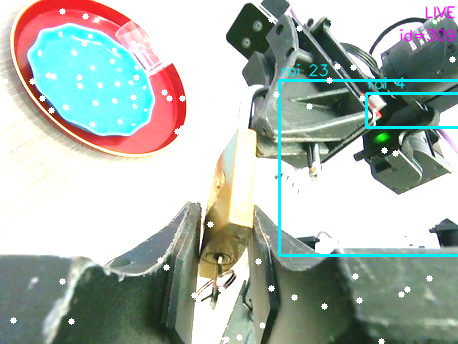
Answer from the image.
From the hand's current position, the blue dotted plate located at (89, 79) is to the left.
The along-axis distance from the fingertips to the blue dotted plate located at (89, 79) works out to 33.4 centimetres.
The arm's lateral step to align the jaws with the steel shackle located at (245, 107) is 1.2 centimetres to the right.
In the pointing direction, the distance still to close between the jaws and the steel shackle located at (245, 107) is 4.3 centimetres.
